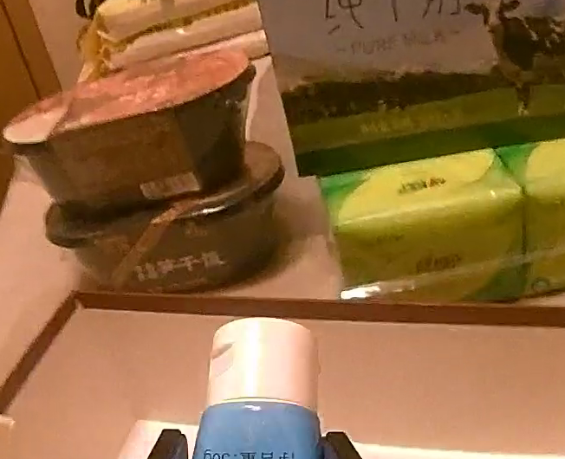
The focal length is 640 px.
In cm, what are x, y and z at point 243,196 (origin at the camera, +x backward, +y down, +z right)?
(-50.3, -2.6, -3.0)

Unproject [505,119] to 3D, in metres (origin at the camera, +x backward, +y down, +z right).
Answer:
(-0.444, -0.081, 0.160)

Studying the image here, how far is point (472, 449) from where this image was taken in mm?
350

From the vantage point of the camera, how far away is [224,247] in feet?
1.712

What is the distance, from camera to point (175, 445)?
0.120 m

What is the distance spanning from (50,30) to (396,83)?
1.406 metres

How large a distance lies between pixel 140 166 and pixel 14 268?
249 mm

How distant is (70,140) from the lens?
0.462 metres

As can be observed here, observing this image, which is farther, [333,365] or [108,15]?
[108,15]

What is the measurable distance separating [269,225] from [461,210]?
178 millimetres

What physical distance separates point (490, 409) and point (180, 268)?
0.290 meters

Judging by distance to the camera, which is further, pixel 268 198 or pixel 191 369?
pixel 268 198

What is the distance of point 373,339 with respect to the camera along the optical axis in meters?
0.322

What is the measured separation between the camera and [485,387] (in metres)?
0.320

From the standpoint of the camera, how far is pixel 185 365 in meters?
0.376

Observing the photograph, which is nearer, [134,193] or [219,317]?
[219,317]

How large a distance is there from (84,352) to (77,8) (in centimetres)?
128.7

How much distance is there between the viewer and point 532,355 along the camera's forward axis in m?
0.298

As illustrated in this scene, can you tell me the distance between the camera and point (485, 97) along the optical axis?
1.431 feet

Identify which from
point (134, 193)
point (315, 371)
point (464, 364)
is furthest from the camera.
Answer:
point (134, 193)

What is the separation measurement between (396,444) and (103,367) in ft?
0.615

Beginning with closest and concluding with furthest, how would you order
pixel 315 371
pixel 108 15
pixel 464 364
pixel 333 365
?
pixel 315 371
pixel 464 364
pixel 333 365
pixel 108 15

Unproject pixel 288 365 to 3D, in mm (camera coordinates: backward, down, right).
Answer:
(-141, 30, 2)
